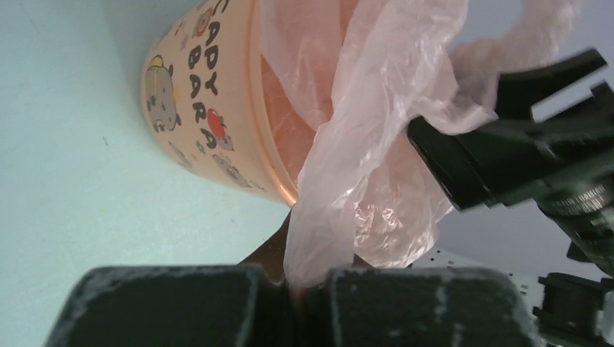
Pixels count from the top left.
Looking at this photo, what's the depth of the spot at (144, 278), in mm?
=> roughly 33 millimeters
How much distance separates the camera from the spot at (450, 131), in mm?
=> roughly 193 millimeters
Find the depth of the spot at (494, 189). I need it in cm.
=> roughly 19.6 centimeters
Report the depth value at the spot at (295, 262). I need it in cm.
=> roughly 8.1 centimeters
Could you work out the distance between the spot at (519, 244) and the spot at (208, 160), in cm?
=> roughly 77.6 centimeters
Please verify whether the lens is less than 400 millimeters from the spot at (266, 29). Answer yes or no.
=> yes
